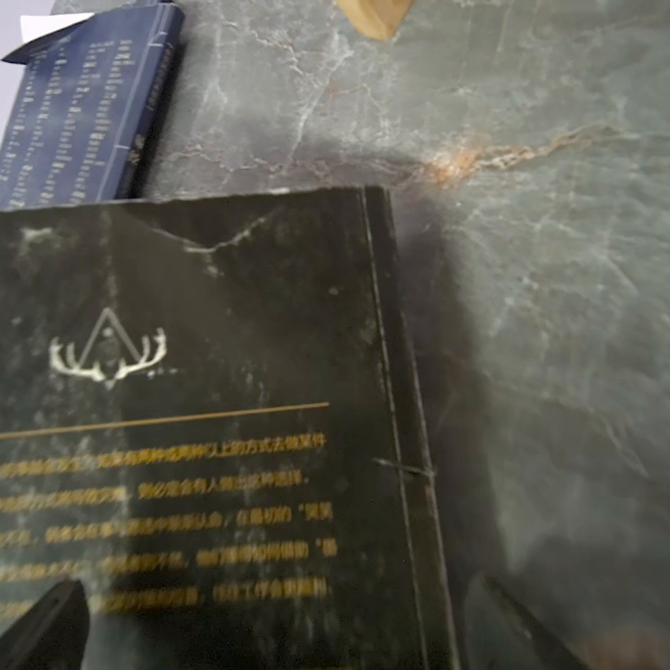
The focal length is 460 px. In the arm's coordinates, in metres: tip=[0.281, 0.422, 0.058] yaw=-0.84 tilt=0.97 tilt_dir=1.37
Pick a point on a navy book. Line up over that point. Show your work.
Navy book: pixel (97, 68)
Going straight down, the gripper lands at: (268, 606)
Offset right in the picture: about -0.133 m
Offset up in the picture: about 0.221 m
Picture right, in the arm's axes = (cos(yaw), sin(yaw)) = (cos(-0.84), sin(-0.84)) = (0.667, -0.745)
Picture up, in the arm's axes = (-sin(yaw), cos(yaw)) = (0.745, 0.667)
Move = offset right * picture right + offset up * picture up = -0.133 * (0.667, -0.745) + 0.221 * (0.745, 0.667) = (0.076, 0.246) m
Target = tip + move = (0.281, 0.422) + (0.076, 0.246) = (0.357, 0.668) m
Length of the move = sqrt(0.076^2 + 0.246^2) = 0.257 m
Lined up already (within 0.02 m)? 0.257 >= 0.02, so no
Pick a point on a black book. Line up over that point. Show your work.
Black book: pixel (115, 390)
Going straight down, the gripper lands at: (268, 606)
Offset right in the picture: about -0.029 m
Offset up in the picture: about 0.043 m
Picture right, in the arm's axes = (cos(yaw), sin(yaw)) = (cos(-0.84), sin(-0.84)) = (0.667, -0.745)
Picture up, in the arm's axes = (-sin(yaw), cos(yaw)) = (0.745, 0.667)
Move = offset right * picture right + offset up * picture up = -0.029 * (0.667, -0.745) + 0.043 * (0.745, 0.667) = (0.013, 0.050) m
Target = tip + move = (0.281, 0.422) + (0.013, 0.050) = (0.294, 0.472) m
Length of the move = sqrt(0.013^2 + 0.050^2) = 0.052 m
Lined up already (within 0.02 m)? 0.052 >= 0.02, so no
